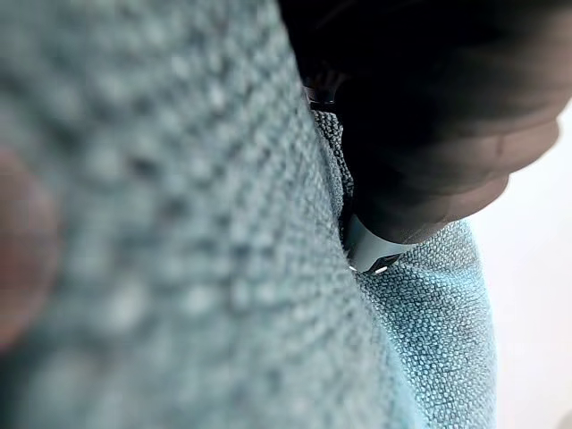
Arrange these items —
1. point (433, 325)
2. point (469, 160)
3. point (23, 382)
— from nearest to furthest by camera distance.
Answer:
point (23, 382) → point (469, 160) → point (433, 325)

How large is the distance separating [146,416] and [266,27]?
0.062m

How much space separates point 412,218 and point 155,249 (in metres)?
0.054

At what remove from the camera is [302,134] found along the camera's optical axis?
6.1 cm

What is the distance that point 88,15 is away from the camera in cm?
3.1

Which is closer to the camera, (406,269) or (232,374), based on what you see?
(232,374)

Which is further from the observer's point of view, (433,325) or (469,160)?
(433,325)

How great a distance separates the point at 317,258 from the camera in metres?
0.065

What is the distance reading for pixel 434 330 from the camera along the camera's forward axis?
0.088 metres

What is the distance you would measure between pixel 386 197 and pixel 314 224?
1.7cm

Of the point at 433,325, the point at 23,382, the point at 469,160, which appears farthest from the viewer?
the point at 433,325

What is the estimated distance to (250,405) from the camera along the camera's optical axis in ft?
0.138

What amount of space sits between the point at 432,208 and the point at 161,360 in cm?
5.8

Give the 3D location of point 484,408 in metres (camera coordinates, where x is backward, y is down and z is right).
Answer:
(-0.089, 0.056, 0.061)

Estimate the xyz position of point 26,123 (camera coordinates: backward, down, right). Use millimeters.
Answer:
(-30, -12, -29)

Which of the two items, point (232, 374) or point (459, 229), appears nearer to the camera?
point (232, 374)

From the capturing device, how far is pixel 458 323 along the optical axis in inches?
3.62

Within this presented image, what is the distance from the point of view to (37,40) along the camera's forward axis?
3.0cm

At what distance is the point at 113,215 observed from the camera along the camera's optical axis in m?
0.034

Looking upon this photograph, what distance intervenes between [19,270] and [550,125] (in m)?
0.081

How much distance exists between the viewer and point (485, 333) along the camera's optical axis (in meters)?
0.097

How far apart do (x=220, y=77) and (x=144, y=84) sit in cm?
1.2

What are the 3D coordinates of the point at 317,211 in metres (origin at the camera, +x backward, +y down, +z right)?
(-0.067, -0.005, 0.006)
